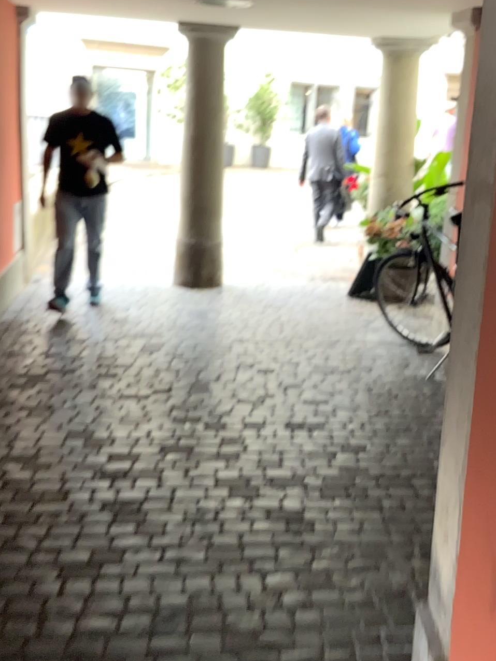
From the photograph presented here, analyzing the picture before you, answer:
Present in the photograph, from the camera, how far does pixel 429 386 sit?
4519 millimetres

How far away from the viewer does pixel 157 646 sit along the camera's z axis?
2226 mm

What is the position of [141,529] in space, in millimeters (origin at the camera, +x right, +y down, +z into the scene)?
(-358, 675, 2860)

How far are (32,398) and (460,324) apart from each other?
282cm

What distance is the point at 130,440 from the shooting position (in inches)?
144

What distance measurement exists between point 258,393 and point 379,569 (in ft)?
5.78

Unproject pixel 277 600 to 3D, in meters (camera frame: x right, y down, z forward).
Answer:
(0.09, 0.80, 2.49)

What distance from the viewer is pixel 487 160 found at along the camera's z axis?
1.56 meters

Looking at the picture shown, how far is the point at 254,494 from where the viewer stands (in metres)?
3.18

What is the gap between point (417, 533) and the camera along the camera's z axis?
289cm

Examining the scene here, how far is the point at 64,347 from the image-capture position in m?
4.92

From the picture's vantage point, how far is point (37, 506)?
3002mm

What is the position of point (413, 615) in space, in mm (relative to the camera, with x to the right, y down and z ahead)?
(412, 707, 2076)

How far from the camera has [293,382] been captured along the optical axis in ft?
14.8
